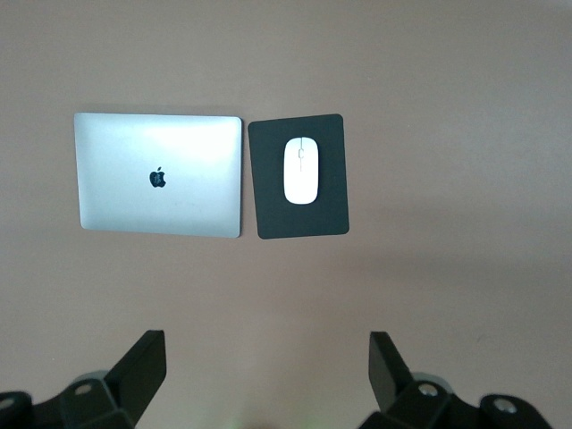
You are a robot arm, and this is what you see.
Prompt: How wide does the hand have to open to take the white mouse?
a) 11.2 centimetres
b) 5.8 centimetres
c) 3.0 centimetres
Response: b

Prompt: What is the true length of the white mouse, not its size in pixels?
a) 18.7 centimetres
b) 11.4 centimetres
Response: b

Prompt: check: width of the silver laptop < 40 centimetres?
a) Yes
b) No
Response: a

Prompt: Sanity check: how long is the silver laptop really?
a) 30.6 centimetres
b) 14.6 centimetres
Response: a

